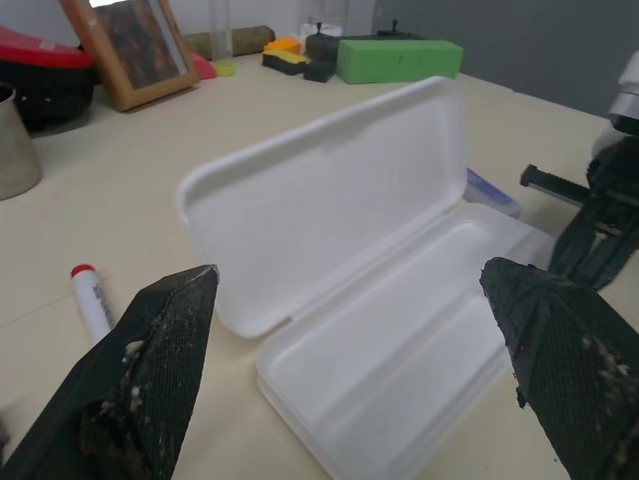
Q1. distance camera the spot at column 454, row 252
(in m)
A1. 0.287 meters

Q2. Is it the spot at column 293, row 427 or the spot at column 266, row 228 that's closer to the camera?
A2. the spot at column 293, row 427

Q3. Quick one: how much further out is the spot at column 310, row 75 than the spot at column 241, row 445 in m?
A3. 0.432 meters

Q4. What distance separates the spot at column 54, row 130 from the camera in m?
A4. 0.419 meters

